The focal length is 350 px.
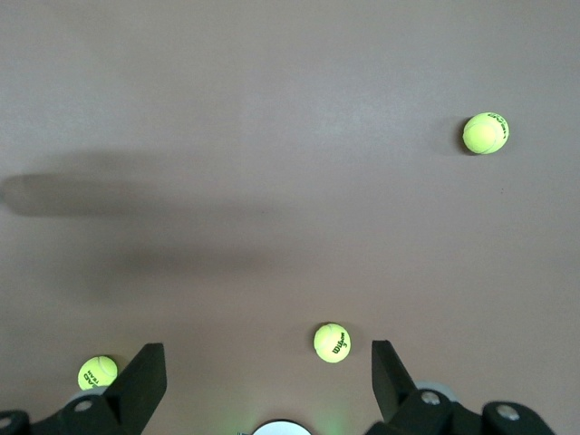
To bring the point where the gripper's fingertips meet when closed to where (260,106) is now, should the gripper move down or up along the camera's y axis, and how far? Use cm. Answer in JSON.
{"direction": "up", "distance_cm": 25.6}

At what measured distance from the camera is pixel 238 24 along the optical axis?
58.6cm

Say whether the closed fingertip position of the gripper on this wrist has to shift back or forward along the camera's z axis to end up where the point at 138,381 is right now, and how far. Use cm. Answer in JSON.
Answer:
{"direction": "back", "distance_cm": 3.8}

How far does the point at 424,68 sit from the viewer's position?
0.59 metres

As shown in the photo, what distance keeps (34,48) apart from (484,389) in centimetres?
105.5

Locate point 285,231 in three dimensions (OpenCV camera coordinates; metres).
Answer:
(-0.013, 0.023, 0.651)

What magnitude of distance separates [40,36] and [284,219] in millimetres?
526

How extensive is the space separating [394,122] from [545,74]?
262 millimetres

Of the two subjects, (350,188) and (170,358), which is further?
(170,358)

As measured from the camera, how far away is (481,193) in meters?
0.63

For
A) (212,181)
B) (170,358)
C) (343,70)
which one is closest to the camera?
(343,70)

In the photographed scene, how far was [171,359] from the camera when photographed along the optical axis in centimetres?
70.7

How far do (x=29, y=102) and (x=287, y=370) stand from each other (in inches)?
27.29

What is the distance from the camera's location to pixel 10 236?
2.184 feet

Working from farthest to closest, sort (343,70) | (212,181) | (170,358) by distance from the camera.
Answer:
1. (170,358)
2. (212,181)
3. (343,70)

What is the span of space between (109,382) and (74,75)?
56.9 centimetres

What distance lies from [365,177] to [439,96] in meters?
0.18

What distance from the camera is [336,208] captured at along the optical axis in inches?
25.22

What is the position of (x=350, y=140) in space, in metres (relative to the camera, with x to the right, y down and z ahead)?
(0.102, -0.139, 0.616)

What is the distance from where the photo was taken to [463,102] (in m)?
0.60

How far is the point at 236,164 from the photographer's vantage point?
630 millimetres

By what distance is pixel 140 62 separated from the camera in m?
0.60

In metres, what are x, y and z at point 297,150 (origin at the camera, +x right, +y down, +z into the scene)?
(0.010, -0.121, 0.623)

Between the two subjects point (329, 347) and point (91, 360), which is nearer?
point (329, 347)

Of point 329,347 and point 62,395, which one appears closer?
point 329,347

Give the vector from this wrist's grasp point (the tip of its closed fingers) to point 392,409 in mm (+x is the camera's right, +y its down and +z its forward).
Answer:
(45, 5, -46)

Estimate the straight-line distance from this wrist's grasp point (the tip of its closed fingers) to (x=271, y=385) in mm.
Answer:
618
